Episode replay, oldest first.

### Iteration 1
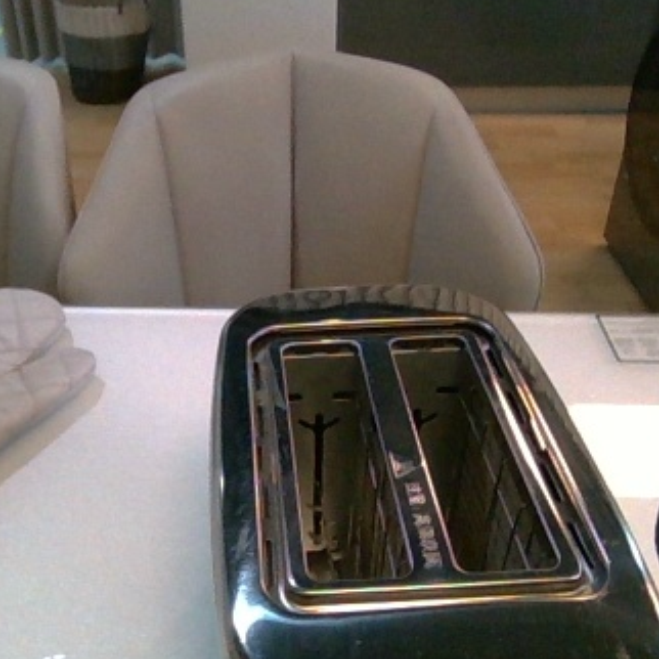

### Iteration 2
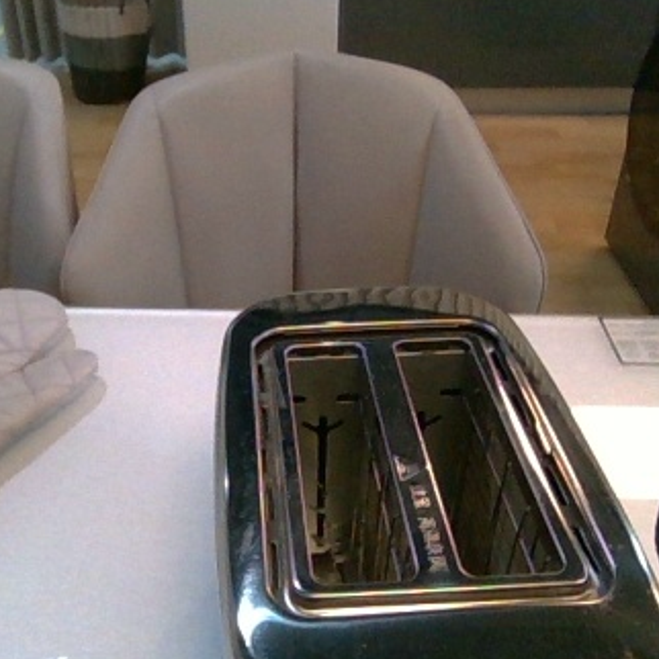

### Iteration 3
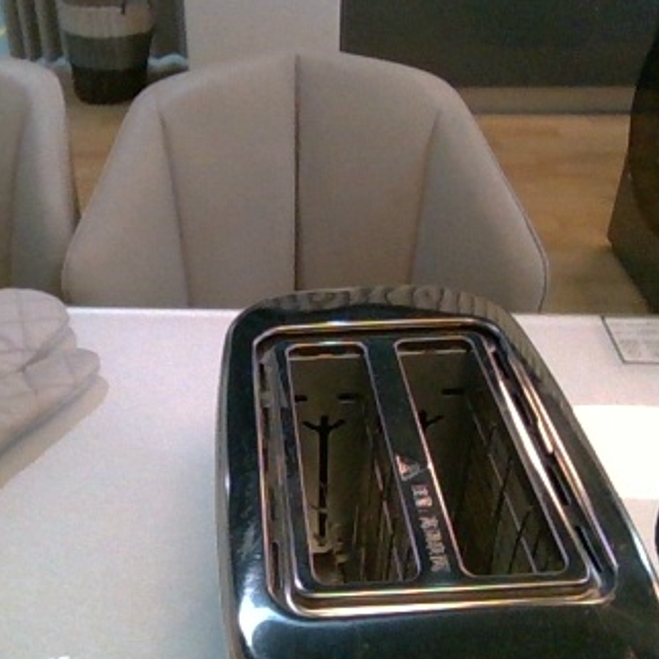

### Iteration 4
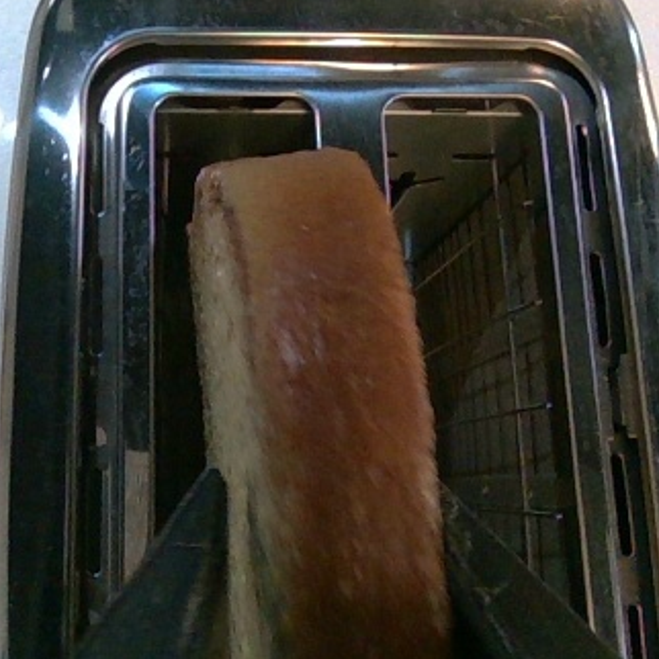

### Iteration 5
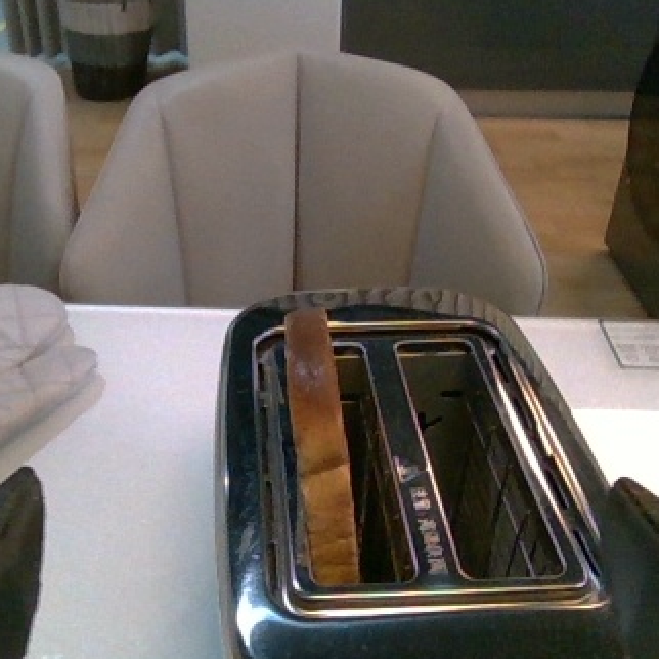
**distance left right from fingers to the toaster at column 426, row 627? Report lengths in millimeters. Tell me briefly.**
Probably 48 millimetres right.

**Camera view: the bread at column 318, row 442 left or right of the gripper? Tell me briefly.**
Looks like right.

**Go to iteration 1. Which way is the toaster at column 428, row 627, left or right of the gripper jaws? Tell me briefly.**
Right for the toaster at column 428, row 627.

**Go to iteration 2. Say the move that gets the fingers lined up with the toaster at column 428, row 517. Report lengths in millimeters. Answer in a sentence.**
Move 58 millimetres right and 150 millimetres down.

